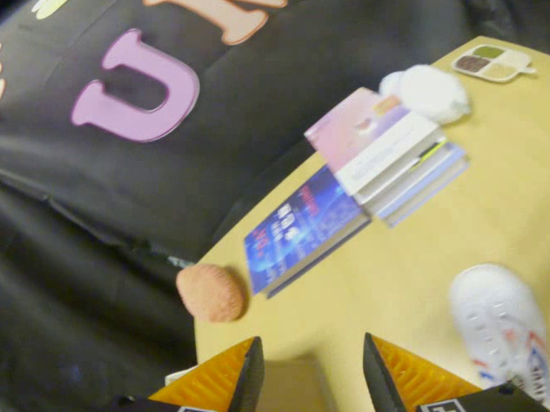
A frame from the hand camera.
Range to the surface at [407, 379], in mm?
78 mm.
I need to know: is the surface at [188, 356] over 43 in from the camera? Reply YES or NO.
NO.
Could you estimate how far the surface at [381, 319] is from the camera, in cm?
31.2 cm.
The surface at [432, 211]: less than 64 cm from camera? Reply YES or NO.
YES.
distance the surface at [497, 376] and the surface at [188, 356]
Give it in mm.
787 mm.
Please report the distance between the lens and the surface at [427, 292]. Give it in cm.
28.8 cm.
